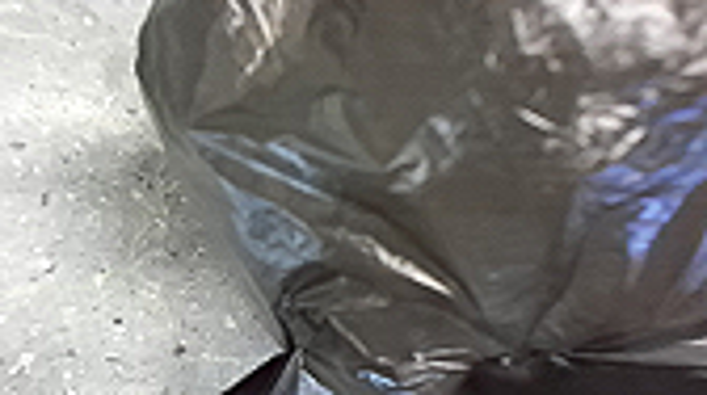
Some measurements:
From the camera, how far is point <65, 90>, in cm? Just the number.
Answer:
15.8
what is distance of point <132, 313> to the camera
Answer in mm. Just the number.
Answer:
179
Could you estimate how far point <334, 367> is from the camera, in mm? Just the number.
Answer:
126
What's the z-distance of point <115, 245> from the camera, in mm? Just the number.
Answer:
173
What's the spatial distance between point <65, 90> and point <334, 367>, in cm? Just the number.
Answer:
15.5
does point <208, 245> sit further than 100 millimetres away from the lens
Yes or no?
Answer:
yes
